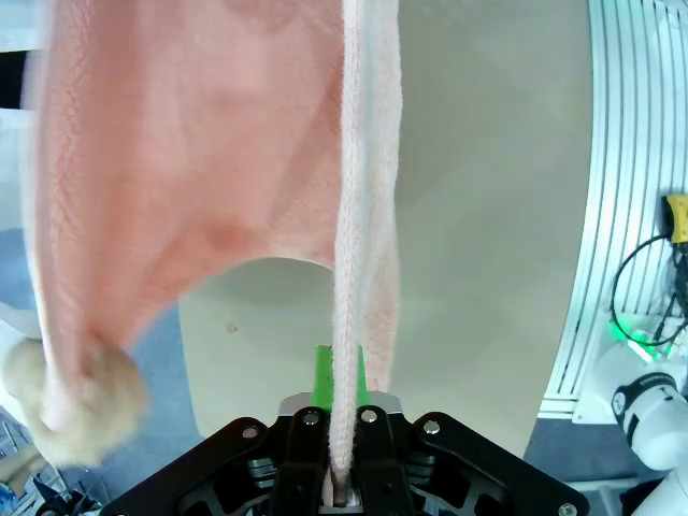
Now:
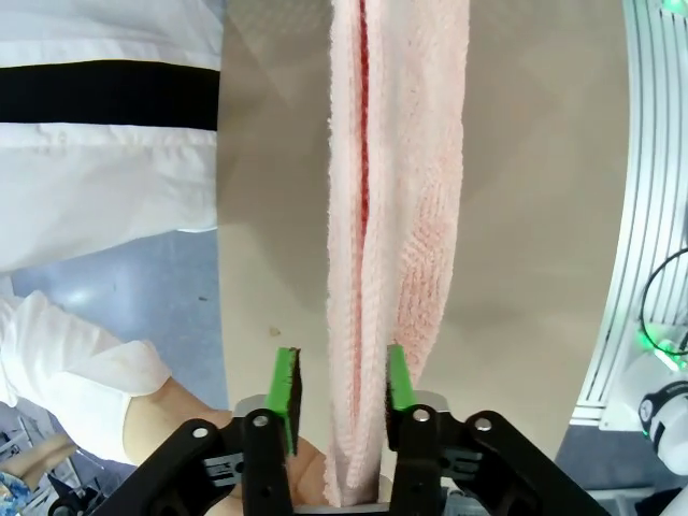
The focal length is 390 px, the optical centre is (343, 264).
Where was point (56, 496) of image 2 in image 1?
[42, 500]
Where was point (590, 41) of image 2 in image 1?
[548, 25]
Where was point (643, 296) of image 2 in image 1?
[613, 285]
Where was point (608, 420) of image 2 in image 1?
[582, 413]
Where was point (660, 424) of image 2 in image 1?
[634, 416]
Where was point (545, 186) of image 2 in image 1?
[501, 174]
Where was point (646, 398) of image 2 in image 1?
[619, 390]
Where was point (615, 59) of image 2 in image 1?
[575, 43]
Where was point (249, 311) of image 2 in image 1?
[208, 308]
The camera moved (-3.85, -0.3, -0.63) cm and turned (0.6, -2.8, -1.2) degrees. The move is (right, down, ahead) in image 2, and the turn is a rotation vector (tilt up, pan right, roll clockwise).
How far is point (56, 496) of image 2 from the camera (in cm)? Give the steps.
Same point in image 1: (42, 500)
Lens distortion: too large to triangulate
Estimated depth ~ 212.2 cm
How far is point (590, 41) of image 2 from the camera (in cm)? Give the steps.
Same point in image 1: (548, 25)
Lens distortion: too large to triangulate
Estimated depth ~ 38.5 cm
